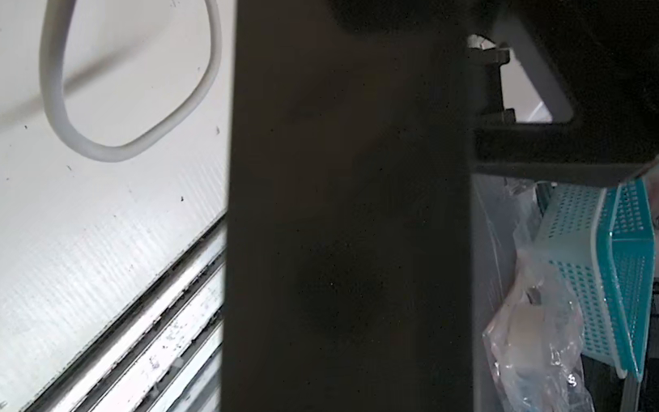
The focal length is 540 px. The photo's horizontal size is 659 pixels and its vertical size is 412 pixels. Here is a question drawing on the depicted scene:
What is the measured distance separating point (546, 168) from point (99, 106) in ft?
0.954

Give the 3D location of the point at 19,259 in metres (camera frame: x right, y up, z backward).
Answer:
(-0.170, -0.027, -0.306)

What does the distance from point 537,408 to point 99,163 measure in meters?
0.637

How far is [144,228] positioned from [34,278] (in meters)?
0.072

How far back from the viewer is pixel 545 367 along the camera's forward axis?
0.700 m

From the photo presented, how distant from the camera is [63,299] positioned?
1.060ft

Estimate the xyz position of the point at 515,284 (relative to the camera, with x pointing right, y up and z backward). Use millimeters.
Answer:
(276, -108, -793)

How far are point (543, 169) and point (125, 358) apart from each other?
0.296 meters

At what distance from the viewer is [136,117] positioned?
362 mm

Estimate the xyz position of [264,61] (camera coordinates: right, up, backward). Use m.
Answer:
(-0.008, 0.018, -0.070)

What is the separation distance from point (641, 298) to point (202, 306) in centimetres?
85.3

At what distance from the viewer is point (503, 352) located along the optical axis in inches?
28.42

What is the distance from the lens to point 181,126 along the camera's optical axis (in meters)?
0.387

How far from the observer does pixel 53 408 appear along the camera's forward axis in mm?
316

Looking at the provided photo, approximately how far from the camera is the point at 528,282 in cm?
78.3

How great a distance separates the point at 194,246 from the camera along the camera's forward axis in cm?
39.1

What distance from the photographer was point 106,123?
34.7cm
